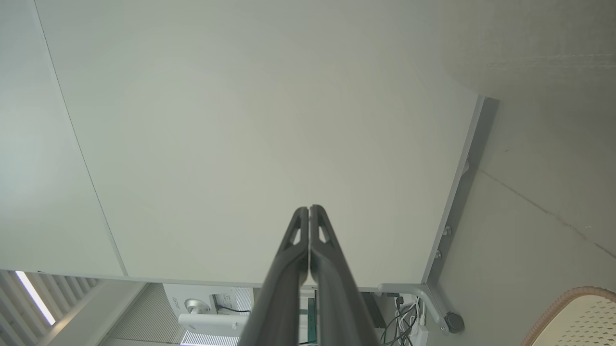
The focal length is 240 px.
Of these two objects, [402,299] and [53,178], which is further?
[402,299]

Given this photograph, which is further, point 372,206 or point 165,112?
point 372,206

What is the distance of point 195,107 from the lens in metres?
0.612

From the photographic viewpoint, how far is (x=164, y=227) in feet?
2.484

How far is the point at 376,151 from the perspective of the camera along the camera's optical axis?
0.654 m

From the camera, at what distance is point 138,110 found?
2.012 feet

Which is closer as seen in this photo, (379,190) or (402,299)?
(379,190)

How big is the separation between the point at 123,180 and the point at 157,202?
0.112m

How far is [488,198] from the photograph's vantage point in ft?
2.006

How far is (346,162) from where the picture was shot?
2.186 ft

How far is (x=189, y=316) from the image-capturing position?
4.167 feet

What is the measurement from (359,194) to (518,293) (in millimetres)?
428

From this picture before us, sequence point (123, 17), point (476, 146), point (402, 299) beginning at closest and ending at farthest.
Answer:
point (123, 17) < point (476, 146) < point (402, 299)

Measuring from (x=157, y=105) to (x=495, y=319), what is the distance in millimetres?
1020

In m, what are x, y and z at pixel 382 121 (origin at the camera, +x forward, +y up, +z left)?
(0.623, 0.137, -0.203)

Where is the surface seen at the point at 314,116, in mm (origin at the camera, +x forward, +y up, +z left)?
(619, 148, -22)

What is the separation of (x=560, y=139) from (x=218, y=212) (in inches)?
32.91

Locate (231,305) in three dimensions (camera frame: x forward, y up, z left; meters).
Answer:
(1.241, -0.705, 0.394)

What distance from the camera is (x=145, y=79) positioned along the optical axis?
0.583 metres

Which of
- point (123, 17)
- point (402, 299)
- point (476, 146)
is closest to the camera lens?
point (123, 17)

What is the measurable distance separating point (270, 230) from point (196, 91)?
0.454m

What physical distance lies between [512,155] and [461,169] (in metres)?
0.140

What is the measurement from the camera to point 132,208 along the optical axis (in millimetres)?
731
